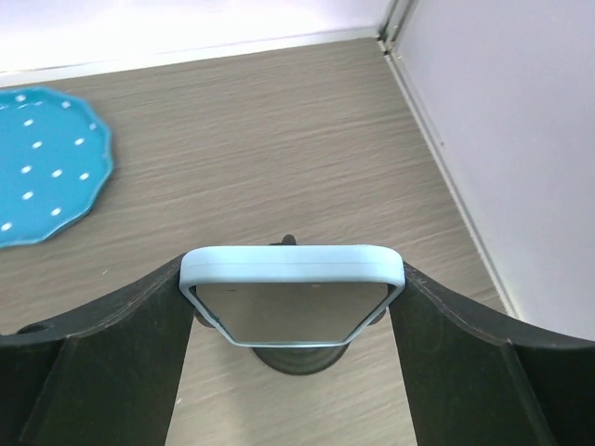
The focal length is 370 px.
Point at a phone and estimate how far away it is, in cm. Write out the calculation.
Position in the image: (302, 295)
Edge pixels: (185, 296), (396, 296)
Size in the image = 396 − 185 = 211 px
Physical size ≈ 7.4 cm
Distance = focal length × physical size / size in the image = 370 × 7.4 / 211 = 13.0 cm
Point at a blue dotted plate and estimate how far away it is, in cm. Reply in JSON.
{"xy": [57, 164], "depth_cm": 40.6}
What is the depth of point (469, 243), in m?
0.451
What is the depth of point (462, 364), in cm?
7.9
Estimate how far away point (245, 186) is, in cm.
43.8
